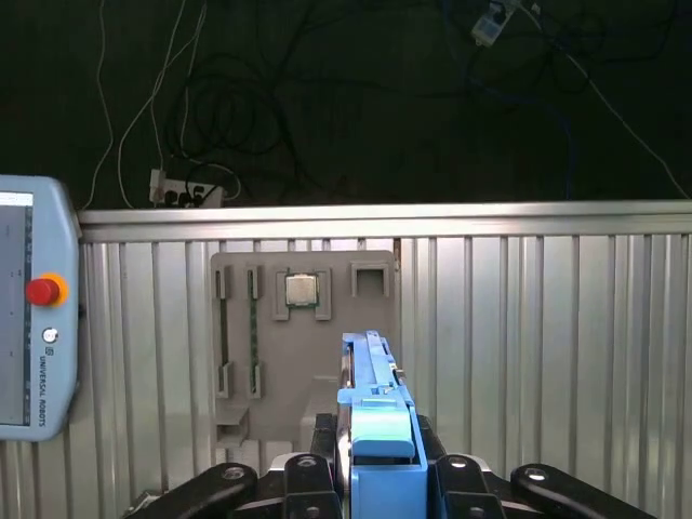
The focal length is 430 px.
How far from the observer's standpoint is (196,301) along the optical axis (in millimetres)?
491

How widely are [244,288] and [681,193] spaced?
1397 millimetres

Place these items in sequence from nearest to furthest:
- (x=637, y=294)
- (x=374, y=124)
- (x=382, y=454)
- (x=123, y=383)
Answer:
(x=382, y=454) < (x=637, y=294) < (x=123, y=383) < (x=374, y=124)

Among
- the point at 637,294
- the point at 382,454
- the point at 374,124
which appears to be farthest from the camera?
the point at 374,124

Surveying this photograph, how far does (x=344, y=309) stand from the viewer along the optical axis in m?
0.48

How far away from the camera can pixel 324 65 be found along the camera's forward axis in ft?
4.17

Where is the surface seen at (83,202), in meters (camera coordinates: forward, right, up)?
(1.338, -0.827, 0.196)

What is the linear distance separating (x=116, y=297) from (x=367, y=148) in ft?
3.07

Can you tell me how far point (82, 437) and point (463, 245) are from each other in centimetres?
50.2

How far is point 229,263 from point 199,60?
1076mm

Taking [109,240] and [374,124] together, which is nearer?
[109,240]

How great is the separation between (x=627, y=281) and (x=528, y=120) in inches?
36.95

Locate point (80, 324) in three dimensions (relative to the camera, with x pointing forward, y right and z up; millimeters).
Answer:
(497, -311, -70)

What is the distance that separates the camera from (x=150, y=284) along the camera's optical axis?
491mm

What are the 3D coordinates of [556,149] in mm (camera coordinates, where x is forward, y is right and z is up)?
(1267, 628, 343)

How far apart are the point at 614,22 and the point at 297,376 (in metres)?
1.40

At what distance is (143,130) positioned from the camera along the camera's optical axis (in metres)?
1.32

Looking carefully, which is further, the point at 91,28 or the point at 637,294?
the point at 91,28

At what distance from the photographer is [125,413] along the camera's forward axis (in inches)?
19.81

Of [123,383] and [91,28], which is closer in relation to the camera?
[123,383]

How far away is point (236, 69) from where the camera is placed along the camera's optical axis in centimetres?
128.9

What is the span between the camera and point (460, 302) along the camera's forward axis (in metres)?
0.48

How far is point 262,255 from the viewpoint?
0.48 metres
